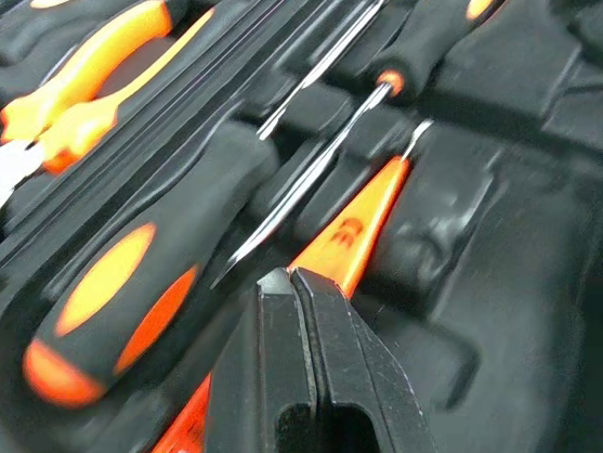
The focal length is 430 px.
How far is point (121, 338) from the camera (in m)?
0.097
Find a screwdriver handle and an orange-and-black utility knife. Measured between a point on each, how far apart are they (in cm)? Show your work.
Screwdriver handle: pixel (130, 292), depth ~ 10.0 cm
Orange-and-black utility knife: pixel (337, 255), depth ~ 10.6 cm
Difference across the image ~ 5.0 cm
Depth difference = 10.6 - 10.0 = 0.6 cm
Total distance = sqrt(difference across the image**2 + depth difference**2) = sqrt(5.0**2 + 0.6**2) = 5.0 cm
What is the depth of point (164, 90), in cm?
13.6
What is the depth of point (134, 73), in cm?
15.8
